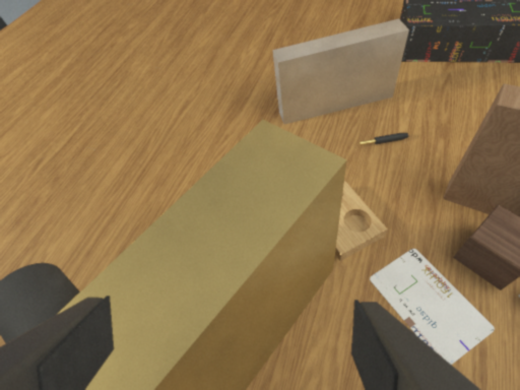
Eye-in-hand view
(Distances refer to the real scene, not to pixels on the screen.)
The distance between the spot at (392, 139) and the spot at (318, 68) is 4.6 inches.
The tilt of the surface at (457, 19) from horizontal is 1 deg.
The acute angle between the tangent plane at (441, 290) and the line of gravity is 90 deg.
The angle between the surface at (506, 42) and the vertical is 0 deg.
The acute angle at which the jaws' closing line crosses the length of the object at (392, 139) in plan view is 8 deg.
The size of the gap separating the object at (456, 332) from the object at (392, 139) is 5.1 inches.
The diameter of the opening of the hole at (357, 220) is 1.0 inches.
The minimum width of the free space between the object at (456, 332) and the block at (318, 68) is 7.9 inches.
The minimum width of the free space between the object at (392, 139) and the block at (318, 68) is 2.4 inches.
